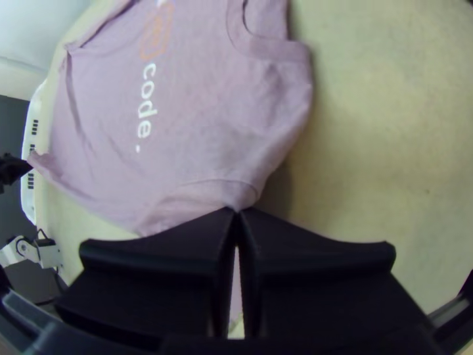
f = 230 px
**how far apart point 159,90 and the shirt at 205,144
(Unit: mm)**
93 mm

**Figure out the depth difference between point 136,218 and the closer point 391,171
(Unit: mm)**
104 mm

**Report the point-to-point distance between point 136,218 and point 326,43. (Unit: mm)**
243 mm

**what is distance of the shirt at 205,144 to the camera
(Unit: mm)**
178 mm

